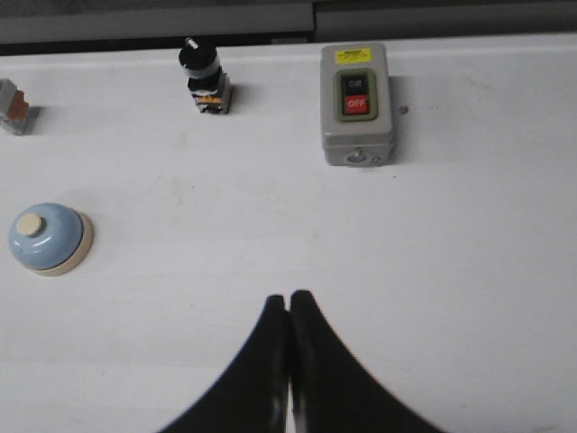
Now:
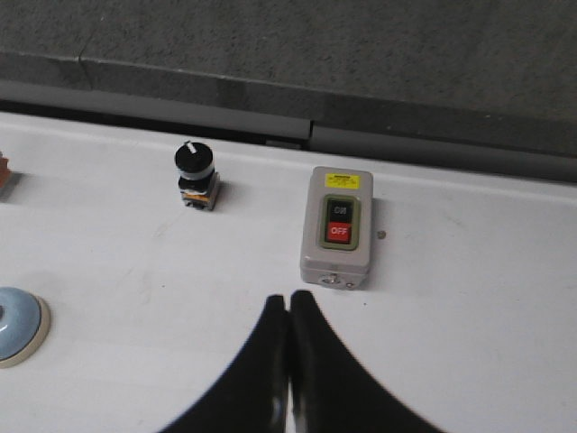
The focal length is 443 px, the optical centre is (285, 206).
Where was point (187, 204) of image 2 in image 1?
[202, 110]
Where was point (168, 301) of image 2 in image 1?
[199, 201]
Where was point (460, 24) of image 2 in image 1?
out of view
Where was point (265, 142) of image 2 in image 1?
[270, 42]
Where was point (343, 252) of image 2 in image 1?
[363, 122]
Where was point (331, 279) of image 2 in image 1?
[356, 153]
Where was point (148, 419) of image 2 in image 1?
[198, 303]
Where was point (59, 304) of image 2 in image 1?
[97, 217]
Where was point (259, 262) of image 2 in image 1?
[281, 153]
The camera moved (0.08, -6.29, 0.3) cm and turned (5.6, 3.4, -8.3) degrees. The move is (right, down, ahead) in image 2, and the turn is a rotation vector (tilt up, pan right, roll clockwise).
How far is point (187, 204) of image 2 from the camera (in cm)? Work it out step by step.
In image 1: (202, 110)
Lens distortion: small
Corrected for the turn = (202, 110) rotated by (-5.6, -3.4, 8.3) degrees = (188, 141)
Disparity in y = 141 - 204 = -63 px
Pixels from centre = 141 - 206 = -65 px
Depth = (focal length * move down - pixels from centre * move ahead) / disparity = (443 * (-6.29) - (-65) * 0.3) / (-63) = (-2786.47 - (-19.5)) / (-63) = -2766.97 / (-63) = 43.9 cm
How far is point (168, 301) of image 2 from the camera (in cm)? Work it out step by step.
In image 1: (199, 201)
Lens distortion: small
Corrected for the turn = (199, 201) rotated by (-5.6, -3.4, 8.3) degrees = (170, 230)
Disparity in y = 230 - 301 = -71 px
Pixels from centre = 230 - 206 = 24 px
Depth = (focal length * move down - pixels from centre * move ahead) / disparity = (443 * (-6.29) - 24 * 0.3) / (-71) = (-2786.47 - 7.2) / (-71) = -2793.67 / (-71) = 39.3 cm
